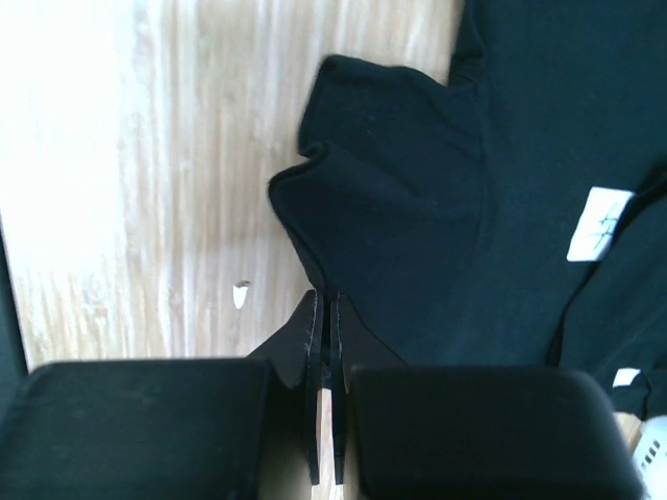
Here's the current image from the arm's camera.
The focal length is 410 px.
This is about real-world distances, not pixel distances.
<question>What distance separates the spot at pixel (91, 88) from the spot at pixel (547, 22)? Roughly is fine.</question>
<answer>About 0.21m apart.</answer>
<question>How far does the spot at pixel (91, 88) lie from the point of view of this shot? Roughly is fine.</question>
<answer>About 0.15m.</answer>
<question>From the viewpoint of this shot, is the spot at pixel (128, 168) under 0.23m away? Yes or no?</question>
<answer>yes</answer>
